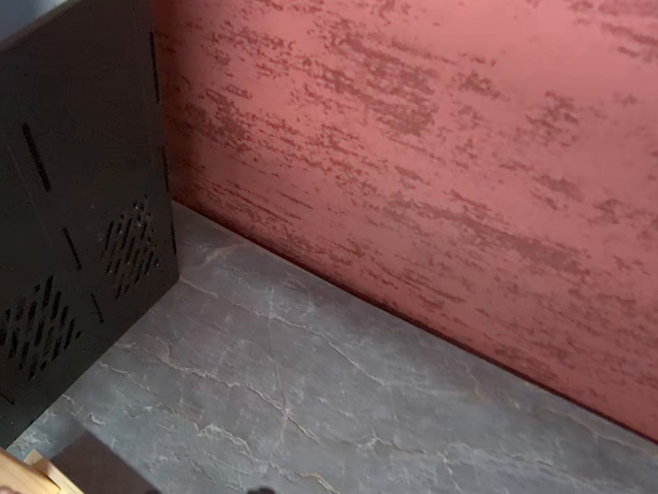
The real-world distance between the surface at 438,250 and the surface at 480,407 is approximately 12.9 cm.
Relative to the camera, the surface at 420,277 sits at a depth of 41.8 cm.
Weighing the surface at 438,250 against the surface at 11,202 for camera distance, the nearer is the surface at 11,202.
The surface at 410,326 sits 44.3 cm from the camera.
Comparing the surface at 317,135 with the surface at 480,407, the nearer to the camera is the surface at 317,135.
The surface at 322,262 appears at a camera distance of 45.8 cm.
